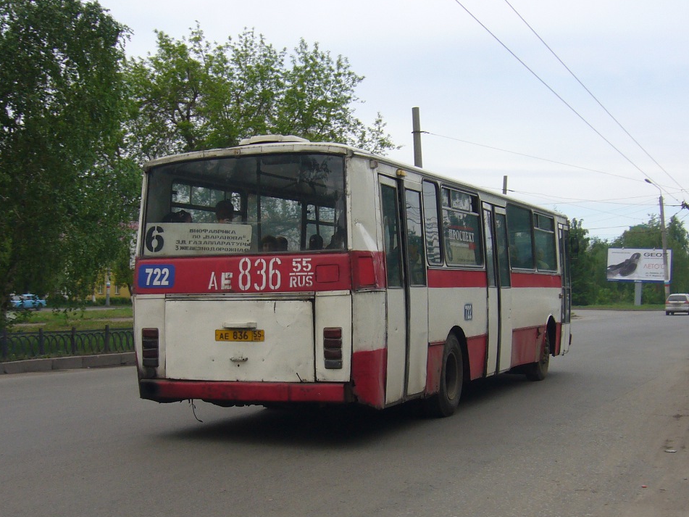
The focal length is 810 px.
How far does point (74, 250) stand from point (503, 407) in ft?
45.6

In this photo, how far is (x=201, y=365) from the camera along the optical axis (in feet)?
26.5

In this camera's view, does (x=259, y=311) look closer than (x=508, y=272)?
Yes

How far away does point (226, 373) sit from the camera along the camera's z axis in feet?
26.2

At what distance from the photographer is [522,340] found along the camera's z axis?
12.9 m

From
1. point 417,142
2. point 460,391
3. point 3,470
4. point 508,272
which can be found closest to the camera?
point 3,470

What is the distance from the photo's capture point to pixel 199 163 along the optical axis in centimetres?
848

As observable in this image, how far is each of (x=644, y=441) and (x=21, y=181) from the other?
1716cm

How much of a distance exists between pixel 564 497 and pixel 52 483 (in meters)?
3.91

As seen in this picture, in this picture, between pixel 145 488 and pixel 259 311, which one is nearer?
pixel 145 488

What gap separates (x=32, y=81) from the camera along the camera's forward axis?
66.9 feet

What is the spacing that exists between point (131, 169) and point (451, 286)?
16215 millimetres

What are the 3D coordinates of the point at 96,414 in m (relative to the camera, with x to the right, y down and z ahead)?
(-3.06, 1.92, 9.96)

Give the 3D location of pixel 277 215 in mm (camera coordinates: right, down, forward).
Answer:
(-662, -425, 8012)

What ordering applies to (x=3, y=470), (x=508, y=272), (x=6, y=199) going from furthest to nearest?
(x=6, y=199), (x=508, y=272), (x=3, y=470)

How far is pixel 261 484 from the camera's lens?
6.29m

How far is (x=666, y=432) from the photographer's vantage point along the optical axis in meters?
8.96

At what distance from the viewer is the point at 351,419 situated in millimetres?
9653

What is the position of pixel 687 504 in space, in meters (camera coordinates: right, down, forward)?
(2.49, 1.79, 5.89)

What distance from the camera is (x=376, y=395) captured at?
25.3 feet

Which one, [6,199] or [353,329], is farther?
[6,199]

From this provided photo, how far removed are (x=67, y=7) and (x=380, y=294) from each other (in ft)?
52.9

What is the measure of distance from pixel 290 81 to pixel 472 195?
28.9 meters
